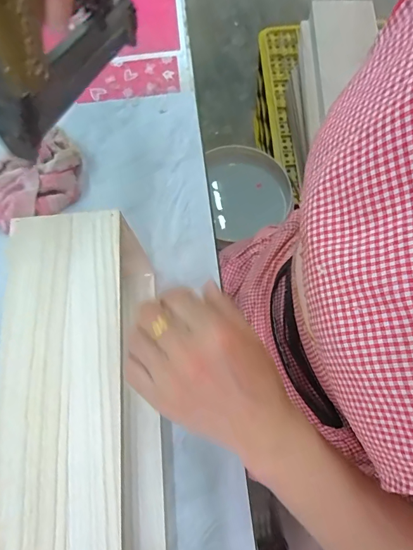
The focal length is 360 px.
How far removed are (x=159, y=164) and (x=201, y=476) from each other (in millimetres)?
376

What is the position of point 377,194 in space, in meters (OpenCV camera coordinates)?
(0.087, -0.039, 0.177)

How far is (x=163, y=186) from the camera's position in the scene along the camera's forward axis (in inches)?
18.67

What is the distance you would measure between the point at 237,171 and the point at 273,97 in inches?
11.29

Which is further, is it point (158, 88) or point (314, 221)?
point (158, 88)

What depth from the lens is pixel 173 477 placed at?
33.4 centimetres

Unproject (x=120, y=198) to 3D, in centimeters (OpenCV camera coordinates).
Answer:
(-10.1, -8.8, 46.8)

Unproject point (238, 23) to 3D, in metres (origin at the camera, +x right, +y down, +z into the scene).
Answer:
(0.144, -0.972, 1.560)

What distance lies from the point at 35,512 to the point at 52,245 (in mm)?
193

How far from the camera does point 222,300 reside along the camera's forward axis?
0.279m

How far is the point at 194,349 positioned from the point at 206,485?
0.194 metres

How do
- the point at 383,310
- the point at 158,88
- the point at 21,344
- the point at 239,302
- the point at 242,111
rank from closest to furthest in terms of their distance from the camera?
the point at 383,310, the point at 21,344, the point at 239,302, the point at 158,88, the point at 242,111

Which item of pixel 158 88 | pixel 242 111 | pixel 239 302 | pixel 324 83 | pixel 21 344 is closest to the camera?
pixel 21 344

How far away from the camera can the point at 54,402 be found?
0.254 meters

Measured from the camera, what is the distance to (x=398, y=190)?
172 millimetres

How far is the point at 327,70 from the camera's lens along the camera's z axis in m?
0.716

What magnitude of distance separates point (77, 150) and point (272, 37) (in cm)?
87.6

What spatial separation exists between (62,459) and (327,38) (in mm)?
831

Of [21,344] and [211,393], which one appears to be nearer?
[211,393]

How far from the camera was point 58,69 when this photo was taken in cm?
32.0

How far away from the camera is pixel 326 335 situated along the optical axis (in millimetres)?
188

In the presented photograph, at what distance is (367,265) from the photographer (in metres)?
0.172

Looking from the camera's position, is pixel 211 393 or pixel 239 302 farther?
pixel 239 302
